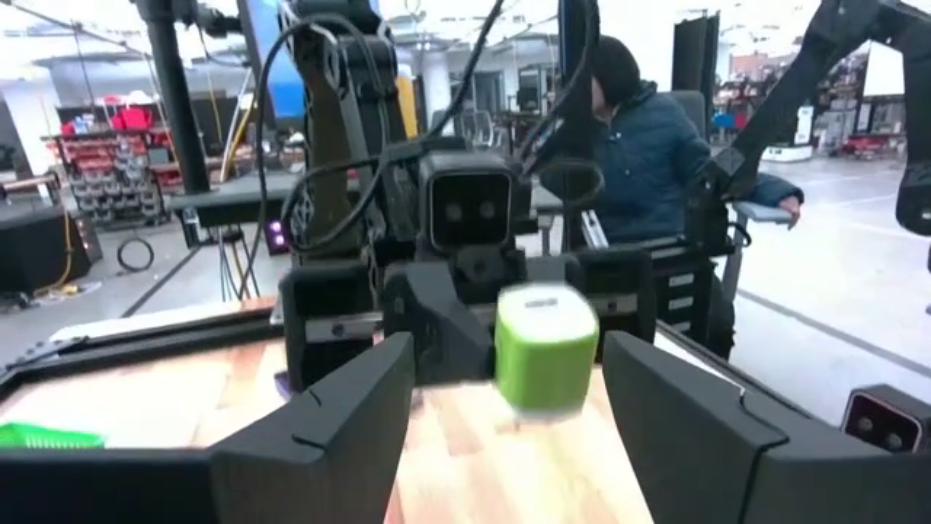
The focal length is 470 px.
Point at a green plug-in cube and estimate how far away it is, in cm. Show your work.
Pixel: (547, 318)
Edges: (546, 283), (546, 415)
Apparent span = 415 - 283 = 132 px
True span: about 3.8 cm
Depth = focal length * true span / apparent span = 470 * 3.8 / 132 = 13.5 cm
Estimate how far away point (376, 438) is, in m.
0.076
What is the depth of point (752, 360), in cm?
196.6
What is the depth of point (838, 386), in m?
1.743
